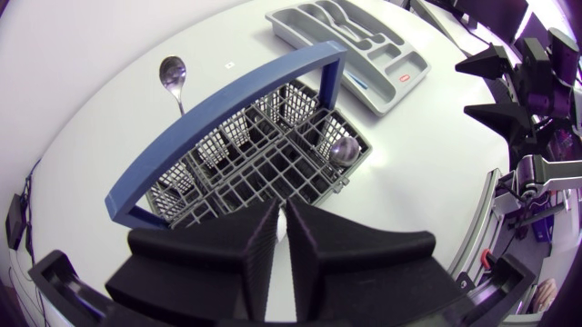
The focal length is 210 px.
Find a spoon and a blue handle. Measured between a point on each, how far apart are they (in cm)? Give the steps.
Spoon: pixel (344, 153), depth: about 18.4 cm
Blue handle: pixel (324, 54), depth: about 13.3 cm
Difference in the image plane: about 7.6 cm
Depth difference = 18.4 - 13.3 = 5.1 cm
Distance = sqrt(difference in the image plane^2 + depth difference^2) = sqrt(7.6^2 + 5.1^2) = 9.2 cm
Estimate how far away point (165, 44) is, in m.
0.469
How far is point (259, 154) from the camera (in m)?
0.198
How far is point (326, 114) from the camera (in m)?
0.225
